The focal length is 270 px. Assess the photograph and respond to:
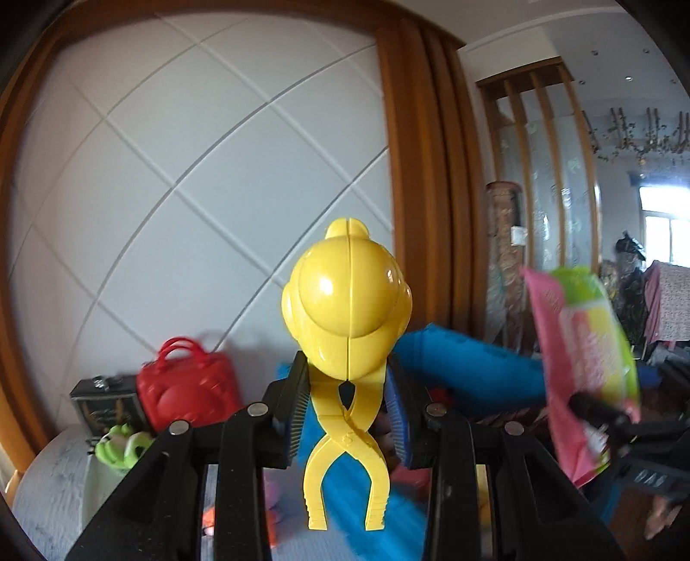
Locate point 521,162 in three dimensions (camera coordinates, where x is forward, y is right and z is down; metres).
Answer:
(1.141, 1.012, -0.734)

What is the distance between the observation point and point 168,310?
643mm

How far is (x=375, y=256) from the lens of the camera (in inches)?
3.59

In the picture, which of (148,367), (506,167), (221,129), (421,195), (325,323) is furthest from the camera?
(506,167)

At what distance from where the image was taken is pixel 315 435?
0.330 metres

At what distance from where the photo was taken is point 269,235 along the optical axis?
0.761 m

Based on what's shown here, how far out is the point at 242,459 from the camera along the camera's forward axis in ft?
0.180

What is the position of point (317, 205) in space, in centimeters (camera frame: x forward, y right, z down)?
(81.7, -8.6, -27.3)

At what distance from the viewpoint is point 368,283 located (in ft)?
0.286

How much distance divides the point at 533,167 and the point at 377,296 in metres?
1.610

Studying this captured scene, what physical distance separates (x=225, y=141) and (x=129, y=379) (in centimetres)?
76.0

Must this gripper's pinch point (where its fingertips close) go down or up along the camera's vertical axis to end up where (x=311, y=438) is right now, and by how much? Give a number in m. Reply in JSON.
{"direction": "down", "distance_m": 0.172}

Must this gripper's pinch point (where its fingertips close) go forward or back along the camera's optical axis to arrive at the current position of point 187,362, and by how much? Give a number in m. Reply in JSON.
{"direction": "forward", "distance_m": 0.462}

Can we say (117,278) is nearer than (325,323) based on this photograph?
No

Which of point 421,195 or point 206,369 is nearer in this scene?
point 206,369

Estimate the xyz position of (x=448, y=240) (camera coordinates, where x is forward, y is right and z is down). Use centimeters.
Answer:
(90.6, 38.0, -18.6)

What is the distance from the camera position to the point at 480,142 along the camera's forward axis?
1.185 metres

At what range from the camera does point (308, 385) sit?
0.358 ft

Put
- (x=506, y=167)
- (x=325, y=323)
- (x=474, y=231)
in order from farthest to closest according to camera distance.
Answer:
(x=506, y=167)
(x=474, y=231)
(x=325, y=323)

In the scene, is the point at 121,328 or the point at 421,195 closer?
the point at 121,328

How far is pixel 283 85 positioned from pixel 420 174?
57.8 cm

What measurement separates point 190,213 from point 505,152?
164.1cm

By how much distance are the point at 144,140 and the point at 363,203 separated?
767mm

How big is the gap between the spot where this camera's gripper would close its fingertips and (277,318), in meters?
0.708

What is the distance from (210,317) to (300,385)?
2.363ft

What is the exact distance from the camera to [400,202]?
0.834 meters

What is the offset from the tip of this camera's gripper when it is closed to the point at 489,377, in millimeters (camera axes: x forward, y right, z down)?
(341, 301, 143)
